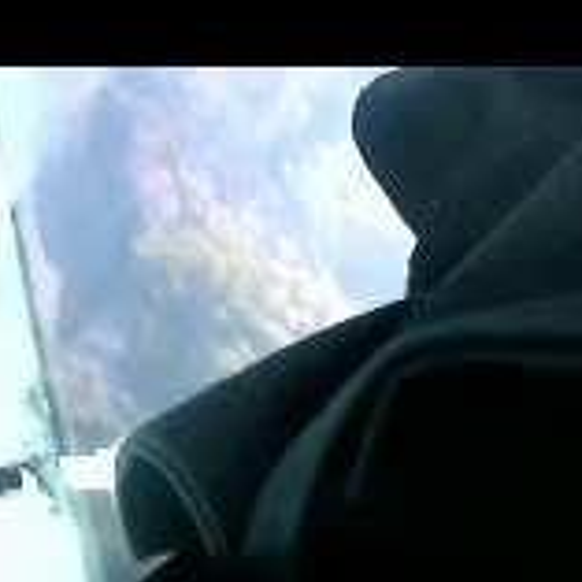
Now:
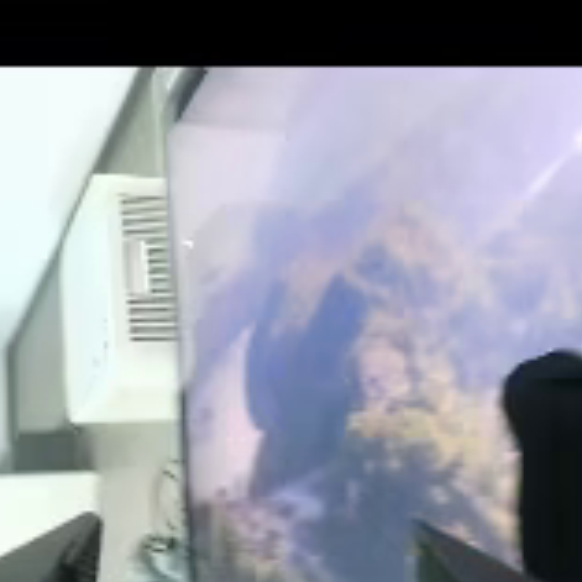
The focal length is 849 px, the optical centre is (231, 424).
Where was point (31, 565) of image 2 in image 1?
on the gripper
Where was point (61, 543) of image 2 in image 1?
on the gripper
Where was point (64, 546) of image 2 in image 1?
on the gripper
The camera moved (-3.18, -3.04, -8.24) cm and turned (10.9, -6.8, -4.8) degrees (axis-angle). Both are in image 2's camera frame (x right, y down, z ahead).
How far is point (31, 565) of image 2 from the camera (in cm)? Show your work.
Same point in image 1: it moves with the camera, so can't triangulate
Depth by eye ≈ 13.6 cm
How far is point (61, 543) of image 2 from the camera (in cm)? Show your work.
Same point in image 1: it moves with the camera, so can't triangulate
Depth by eye ≈ 14.7 cm
